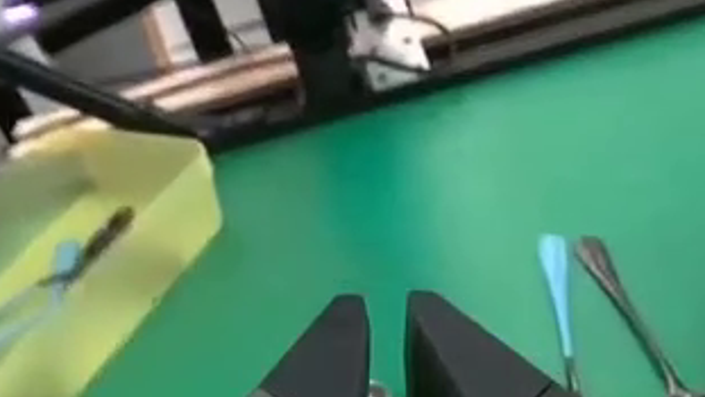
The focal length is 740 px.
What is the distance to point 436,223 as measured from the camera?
511mm

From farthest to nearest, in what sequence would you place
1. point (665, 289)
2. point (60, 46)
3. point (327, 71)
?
point (60, 46), point (327, 71), point (665, 289)

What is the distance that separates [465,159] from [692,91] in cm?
17.1

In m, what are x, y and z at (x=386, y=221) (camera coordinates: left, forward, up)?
(-0.023, 0.525, -0.016)

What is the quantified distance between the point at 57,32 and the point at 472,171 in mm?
585

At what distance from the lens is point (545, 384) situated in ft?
0.25

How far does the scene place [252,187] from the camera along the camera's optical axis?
59.7cm

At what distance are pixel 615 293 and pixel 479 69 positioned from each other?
10.47 inches

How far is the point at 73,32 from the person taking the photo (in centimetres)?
88.6

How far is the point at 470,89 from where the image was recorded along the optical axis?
62.7 cm

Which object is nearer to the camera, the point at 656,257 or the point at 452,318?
the point at 452,318

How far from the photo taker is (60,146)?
2.037 feet

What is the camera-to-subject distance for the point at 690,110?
21.19 inches

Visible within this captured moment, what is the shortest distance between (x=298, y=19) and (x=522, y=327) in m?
0.30

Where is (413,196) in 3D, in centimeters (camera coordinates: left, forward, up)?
(-4.3, 53.9, 0.1)

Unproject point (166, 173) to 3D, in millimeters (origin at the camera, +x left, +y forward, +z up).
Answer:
(147, 572, 20)

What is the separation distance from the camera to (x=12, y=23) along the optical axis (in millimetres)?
861

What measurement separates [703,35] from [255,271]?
0.40 metres

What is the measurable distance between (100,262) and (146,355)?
0.232ft

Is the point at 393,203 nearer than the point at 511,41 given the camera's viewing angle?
Yes

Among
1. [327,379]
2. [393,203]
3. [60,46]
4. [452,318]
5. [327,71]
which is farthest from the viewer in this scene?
[60,46]

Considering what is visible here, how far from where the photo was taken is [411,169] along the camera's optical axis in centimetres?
56.4

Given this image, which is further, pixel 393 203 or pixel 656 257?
pixel 393 203
